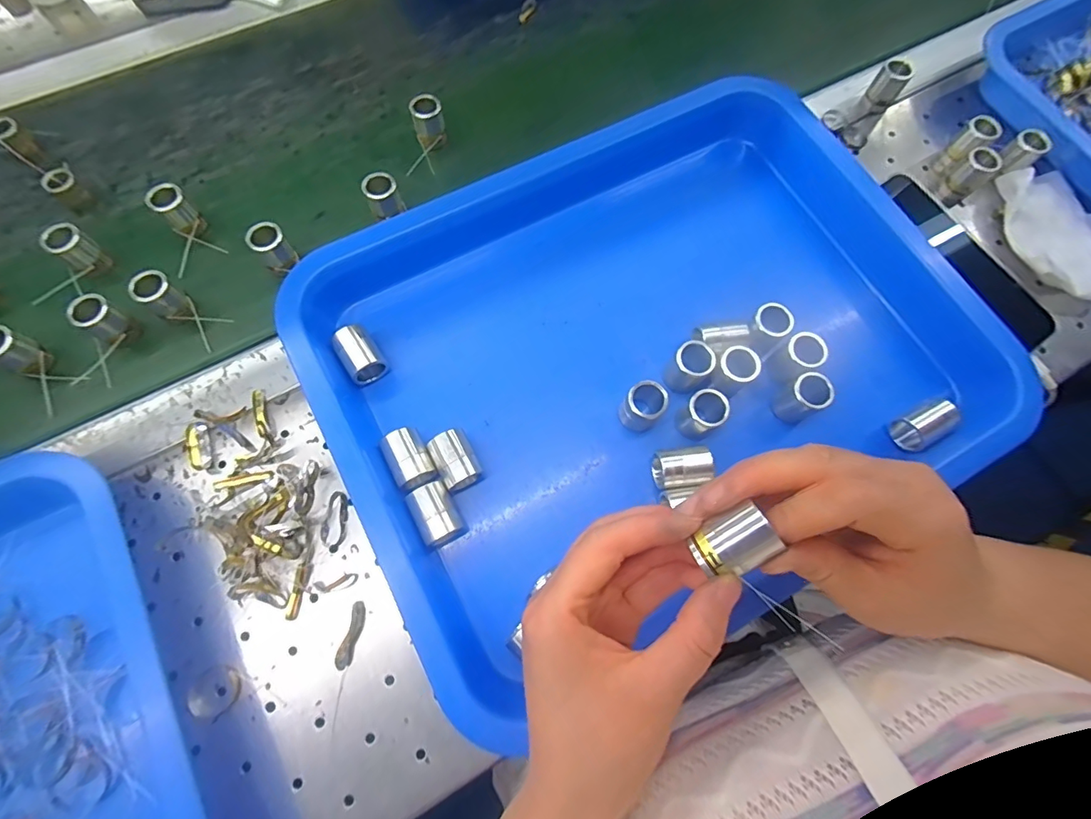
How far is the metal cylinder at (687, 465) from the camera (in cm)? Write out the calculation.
Edge pixels: (652, 473), (714, 464)
Physical size ≈ 3.7 cm
Size in the image = √((714 − 652)² + (473 − 464)²) = 63 px
Focal length ≈ 480 px
Distance = focal length × physical size / size in the image = 480 × 3.7 / 63 = 28.2 cm
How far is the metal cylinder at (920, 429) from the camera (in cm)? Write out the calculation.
Edge pixels: (892, 442), (959, 410)
Physical size ≈ 4.6 cm
Size in the image = √((959 − 892)² + (442 − 410)²) = 74 px
Distance = focal length × physical size / size in the image = 480 × 4.6 / 74 = 29.8 cm
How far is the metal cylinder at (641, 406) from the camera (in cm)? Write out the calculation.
Edge pixels: (662, 385), (623, 425)
Physical size ≈ 3.4 cm
Size in the image = √((662 − 623)² + (425 − 385)²) = 56 px
Distance = focal length × physical size / size in the image = 480 × 3.4 / 56 = 29.1 cm
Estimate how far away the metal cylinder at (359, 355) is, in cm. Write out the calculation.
Edge pixels: (342, 326), (375, 381)
Physical size ≈ 3.9 cm
Size in the image = √((375 − 342)² + (381 − 326)²) = 64 px
Distance = focal length × physical size / size in the image = 480 × 3.9 / 64 = 29.2 cm
